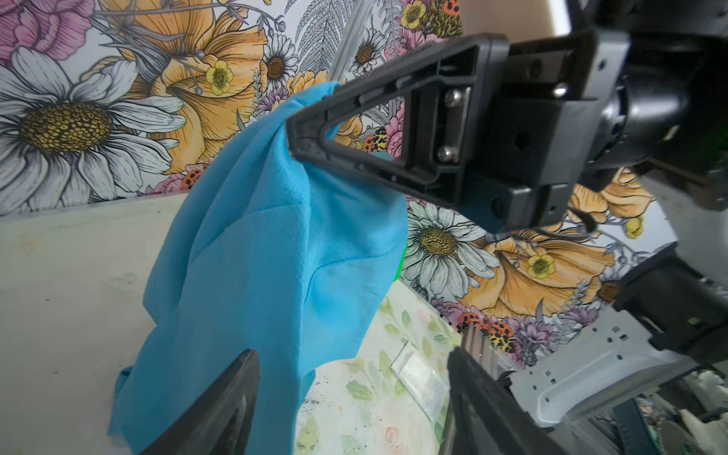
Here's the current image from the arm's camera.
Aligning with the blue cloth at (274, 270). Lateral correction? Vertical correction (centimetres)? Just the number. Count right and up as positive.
-3.5, 2.1
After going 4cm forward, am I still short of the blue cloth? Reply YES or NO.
NO.
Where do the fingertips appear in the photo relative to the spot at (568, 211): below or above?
Below.
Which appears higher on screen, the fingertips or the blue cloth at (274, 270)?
The blue cloth at (274, 270).
